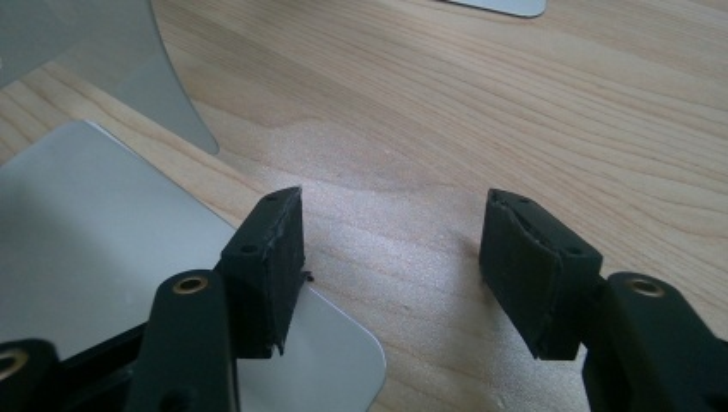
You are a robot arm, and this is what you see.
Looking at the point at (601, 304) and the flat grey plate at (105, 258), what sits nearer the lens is the point at (601, 304).
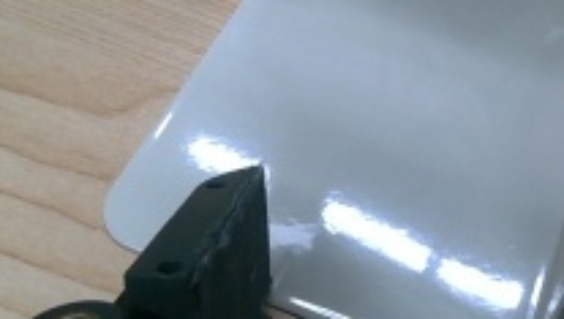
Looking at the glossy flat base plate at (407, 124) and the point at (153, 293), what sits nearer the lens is the point at (153, 293).
